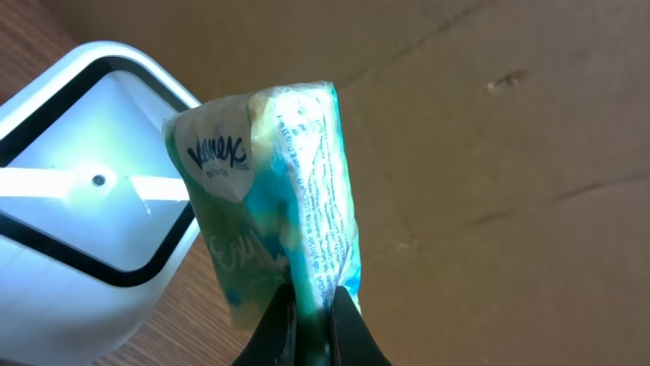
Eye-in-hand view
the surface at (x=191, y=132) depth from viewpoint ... 3.3 in
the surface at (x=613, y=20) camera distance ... 6.4 in
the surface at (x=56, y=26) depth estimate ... 8.5 in
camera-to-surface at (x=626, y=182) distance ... 8.2 in
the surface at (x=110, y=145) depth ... 5.3 in
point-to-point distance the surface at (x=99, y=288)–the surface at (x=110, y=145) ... 2.2 in
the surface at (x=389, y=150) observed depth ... 9.2 in
